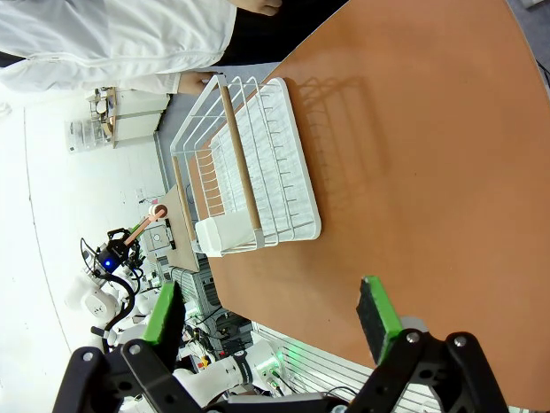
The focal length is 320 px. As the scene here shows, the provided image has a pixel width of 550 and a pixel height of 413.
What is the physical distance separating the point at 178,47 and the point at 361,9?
0.439 metres

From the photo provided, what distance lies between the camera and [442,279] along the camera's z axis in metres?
0.375

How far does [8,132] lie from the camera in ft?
9.744

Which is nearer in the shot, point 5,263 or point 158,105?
point 5,263

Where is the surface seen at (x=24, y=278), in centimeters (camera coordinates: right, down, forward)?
(-281.9, 79.7, 275.5)

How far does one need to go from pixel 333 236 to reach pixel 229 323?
172.9cm

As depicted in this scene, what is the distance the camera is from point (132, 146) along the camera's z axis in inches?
154.30

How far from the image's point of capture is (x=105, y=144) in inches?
145.74

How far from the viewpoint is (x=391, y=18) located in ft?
1.206

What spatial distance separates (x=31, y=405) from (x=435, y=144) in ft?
13.937

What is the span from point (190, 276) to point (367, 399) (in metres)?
2.192

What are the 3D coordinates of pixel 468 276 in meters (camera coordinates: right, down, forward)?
(0.239, 0.086, 0.339)

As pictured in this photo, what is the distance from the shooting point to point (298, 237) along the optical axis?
65.0 centimetres

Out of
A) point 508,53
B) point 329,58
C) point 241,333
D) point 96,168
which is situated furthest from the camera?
point 96,168

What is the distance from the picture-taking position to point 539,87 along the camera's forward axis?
0.736ft

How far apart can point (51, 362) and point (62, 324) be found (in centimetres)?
48.5

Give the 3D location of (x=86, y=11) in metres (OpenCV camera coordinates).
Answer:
(-0.404, -0.419, 0.512)

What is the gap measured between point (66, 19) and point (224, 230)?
1.948 feet

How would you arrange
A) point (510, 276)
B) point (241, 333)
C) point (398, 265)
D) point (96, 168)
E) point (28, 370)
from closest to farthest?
1. point (510, 276)
2. point (398, 265)
3. point (241, 333)
4. point (28, 370)
5. point (96, 168)

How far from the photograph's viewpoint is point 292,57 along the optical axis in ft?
1.917

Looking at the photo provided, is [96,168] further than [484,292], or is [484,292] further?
[96,168]

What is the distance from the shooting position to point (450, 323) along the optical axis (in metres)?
0.366
